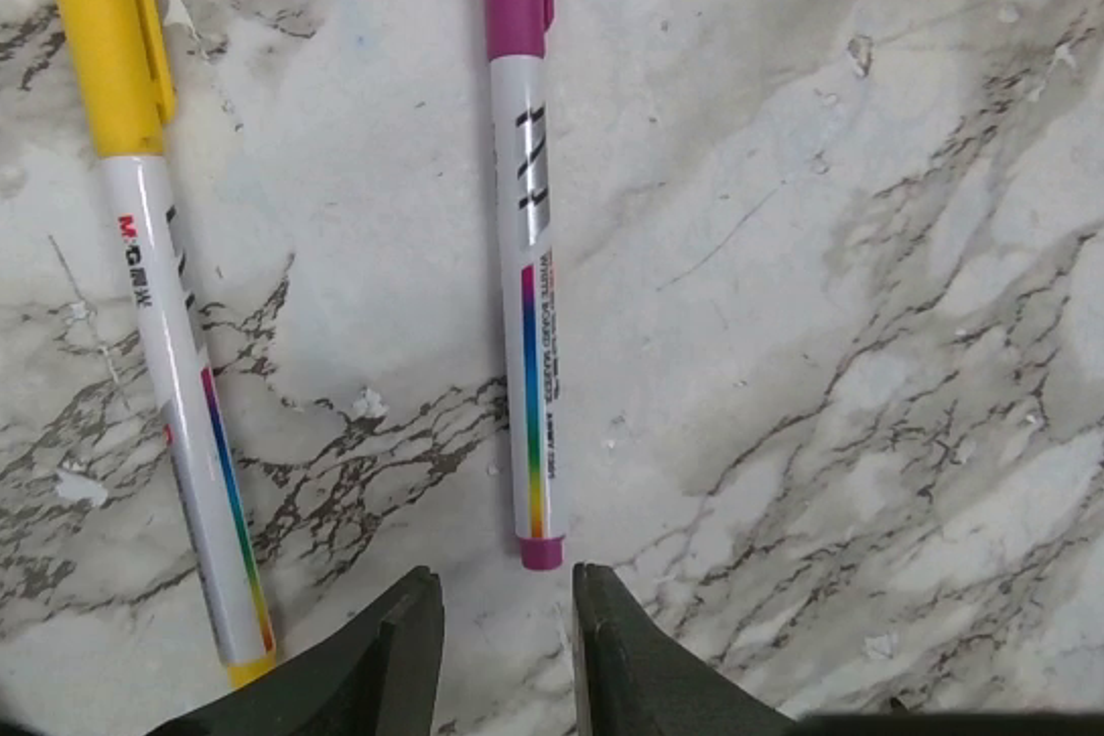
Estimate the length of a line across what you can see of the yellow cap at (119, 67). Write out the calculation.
Actual span ≈ 1.4 cm
Edges: (78, 76), (166, 58)
Span in pixels = √((166 - 78)² + (76 - 58)²) = 90 px
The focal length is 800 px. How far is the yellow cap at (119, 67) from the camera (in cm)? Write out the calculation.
Distance from the camera = focal length × actual span / span in pixels = 800 × 1.4 / 90 = 12.4 cm
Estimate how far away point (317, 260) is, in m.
0.150
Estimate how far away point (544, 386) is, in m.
0.158
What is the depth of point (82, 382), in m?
0.143
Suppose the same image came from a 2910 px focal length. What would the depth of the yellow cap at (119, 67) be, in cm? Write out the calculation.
Distance from the camera = focal length × actual span / span in pixels = 2910 × 1.4 / 90 = 45.3 cm
